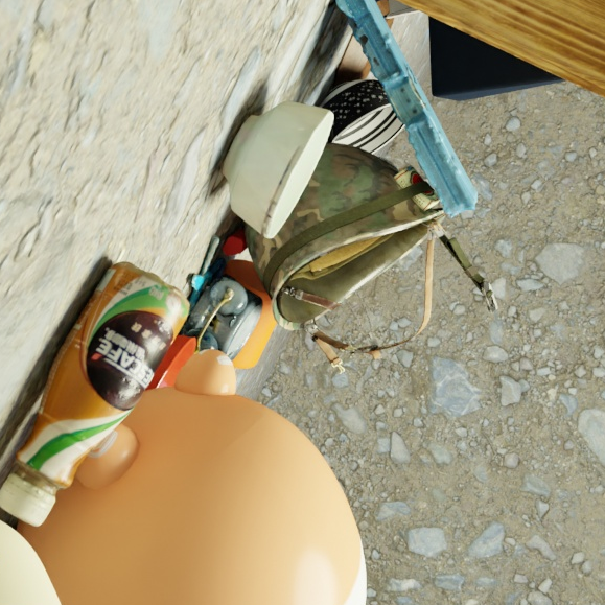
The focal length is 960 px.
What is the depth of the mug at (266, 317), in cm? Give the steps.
Edges: (242, 259), (251, 369)
Physical size ≈ 12.3 cm
Apparent size = √((251 - 242)² + (369 - 259)²) = 110 px
Distance from the camera = focal length × physical size / apparent size = 960 × 12.3 / 110 = 107.3 cm
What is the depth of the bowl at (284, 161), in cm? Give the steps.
Edges: (320, 107), (257, 232)
Physical size ≈ 11.6 cm
Apparent size = √((320 - 257)² + (232 - 107)²) = 140 px
Distance from the camera = focal length × physical size / apparent size = 960 × 11.6 / 140 = 79.5 cm
